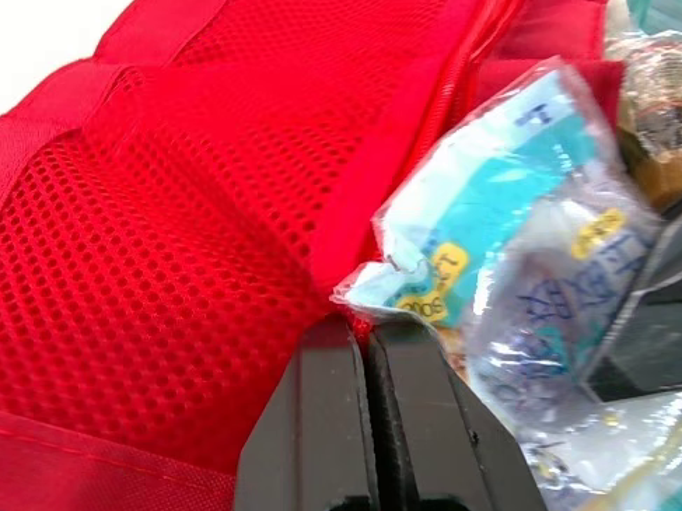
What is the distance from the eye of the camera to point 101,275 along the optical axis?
0.363ft

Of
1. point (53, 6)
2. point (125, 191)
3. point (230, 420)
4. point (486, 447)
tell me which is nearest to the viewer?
point (486, 447)

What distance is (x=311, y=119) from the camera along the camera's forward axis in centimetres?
13.2

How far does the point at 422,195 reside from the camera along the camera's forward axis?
0.10 metres

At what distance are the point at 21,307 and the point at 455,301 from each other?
3.38 inches

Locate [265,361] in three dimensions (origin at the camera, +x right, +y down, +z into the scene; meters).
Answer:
(-0.014, 0.020, 0.100)

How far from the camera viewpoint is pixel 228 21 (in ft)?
0.59

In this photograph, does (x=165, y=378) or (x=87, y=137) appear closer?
(x=165, y=378)

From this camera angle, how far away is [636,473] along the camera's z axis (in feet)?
0.35

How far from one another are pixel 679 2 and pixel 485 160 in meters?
0.14

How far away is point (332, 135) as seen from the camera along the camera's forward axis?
0.414 feet

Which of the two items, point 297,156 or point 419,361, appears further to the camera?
point 297,156

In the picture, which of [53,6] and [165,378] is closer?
[165,378]

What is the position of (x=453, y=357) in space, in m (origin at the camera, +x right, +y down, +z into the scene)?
(0.020, 0.019, 0.101)

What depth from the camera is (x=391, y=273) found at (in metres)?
0.09

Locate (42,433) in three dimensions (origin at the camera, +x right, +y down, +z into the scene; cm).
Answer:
(-5.3, 3.2, 9.3)

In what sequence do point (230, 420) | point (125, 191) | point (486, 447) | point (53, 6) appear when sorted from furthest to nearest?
point (53, 6) → point (125, 191) → point (230, 420) → point (486, 447)

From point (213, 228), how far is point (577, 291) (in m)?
0.07

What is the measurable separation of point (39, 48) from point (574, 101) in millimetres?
176

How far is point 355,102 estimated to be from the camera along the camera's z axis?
0.441 ft

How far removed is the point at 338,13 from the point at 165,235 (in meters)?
0.10

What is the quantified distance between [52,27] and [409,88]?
146 mm

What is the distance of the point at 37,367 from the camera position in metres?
0.10
